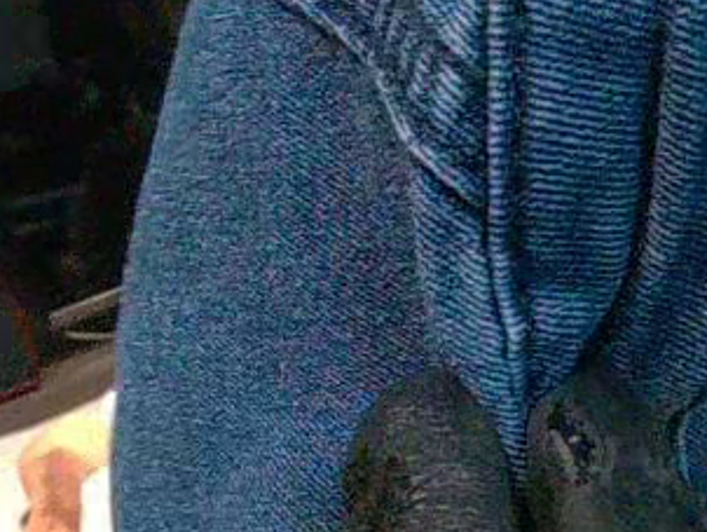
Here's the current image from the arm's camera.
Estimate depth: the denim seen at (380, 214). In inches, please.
Roughly 4.2 in.
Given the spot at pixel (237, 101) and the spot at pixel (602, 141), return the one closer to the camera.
Pretty sure it's the spot at pixel (602, 141).
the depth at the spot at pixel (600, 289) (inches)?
The spot at pixel (600, 289) sits about 3.6 in away.
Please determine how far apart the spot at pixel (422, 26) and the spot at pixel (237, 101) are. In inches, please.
I get 1.2 in.
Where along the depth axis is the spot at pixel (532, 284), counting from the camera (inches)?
The camera is 3.6 in from the spot at pixel (532, 284).
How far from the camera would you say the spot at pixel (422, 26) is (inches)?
The camera is 3.7 in from the spot at pixel (422, 26).
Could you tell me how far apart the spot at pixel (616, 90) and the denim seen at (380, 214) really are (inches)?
Roughly 1.2 in in a straight line.
